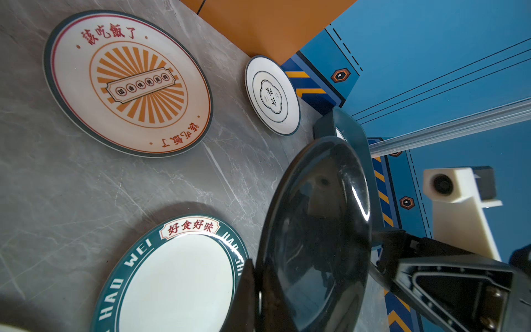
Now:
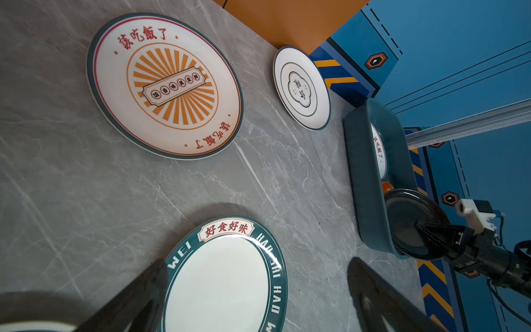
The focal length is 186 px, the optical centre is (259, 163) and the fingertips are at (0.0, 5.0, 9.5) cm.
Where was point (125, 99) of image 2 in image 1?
[86, 93]
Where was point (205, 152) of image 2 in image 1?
[171, 151]
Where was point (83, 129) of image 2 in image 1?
[36, 122]
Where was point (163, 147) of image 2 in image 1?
[125, 144]
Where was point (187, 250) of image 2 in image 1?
[147, 248]
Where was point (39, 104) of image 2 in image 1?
out of view
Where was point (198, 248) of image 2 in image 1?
[160, 246]
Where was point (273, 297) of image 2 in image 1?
[237, 294]
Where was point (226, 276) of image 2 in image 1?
[188, 275]
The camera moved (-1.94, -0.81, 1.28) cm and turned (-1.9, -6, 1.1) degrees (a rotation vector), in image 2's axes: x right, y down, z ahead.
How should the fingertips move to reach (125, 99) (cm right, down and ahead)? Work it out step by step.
In image 1: (86, 93)
Lens distortion: small
Without the rotation = (86, 93) rotated by (1.9, 6, -1.1) degrees = (116, 95)
Disparity in x = 116 - 125 = -9 px, too small to triangulate
Estimated depth ≈ 20.7 cm
Right of the camera ≈ -14.9 cm
Down from the camera ≈ -6.7 cm
From the fingertips = (right, down, depth) - fingertips = (-14.9, -6.7, 20.7) - (0.0, 5.0, 9.5) = (-14.9, -11.7, 11.2) cm
Would closing now pinch that exact spot? no
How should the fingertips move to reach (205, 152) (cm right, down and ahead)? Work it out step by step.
In image 1: (171, 151)
Lens distortion: small
Without the rotation = (171, 151) rotated by (1.9, 6, -1.1) degrees = (193, 147)
Disparity in x = 193 - 205 = -12 px
Pixels from centre = 193 - 259 = -66 px
Depth = (focal length * move right - pixels from centre * move ahead) / disparity = (186 * (-1.94) - (-66) * 1.28) / (-12) = (-360.84 - (-84.48)) / (-12) = -276.36 / (-12) = 23.0 cm
Right of the camera ≈ -6.7 cm
Down from the camera ≈ -1.2 cm
From the fingertips = (right, down, depth) - fingertips = (-6.7, -1.2, 23.0) - (0.0, 5.0, 9.5) = (-6.7, -6.2, 13.5) cm
Would closing now pinch that exact spot? no
